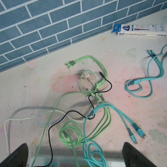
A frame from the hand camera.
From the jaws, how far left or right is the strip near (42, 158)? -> left by 3.6 inches
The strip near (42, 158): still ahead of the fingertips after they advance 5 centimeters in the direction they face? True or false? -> true
